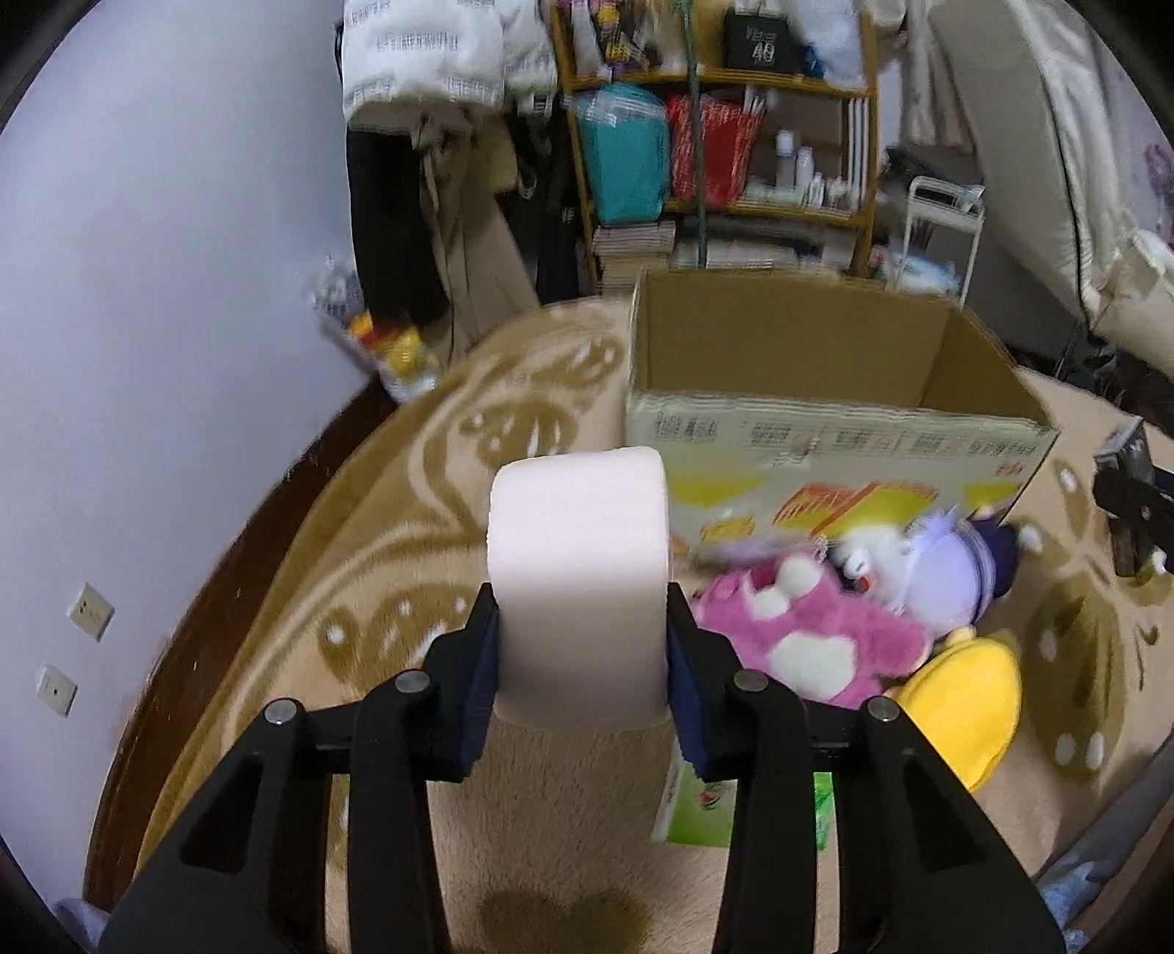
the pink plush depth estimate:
17 cm.
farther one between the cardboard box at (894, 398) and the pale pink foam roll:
The cardboard box.
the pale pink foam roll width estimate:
4 cm.
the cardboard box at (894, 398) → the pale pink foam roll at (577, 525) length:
33 cm.
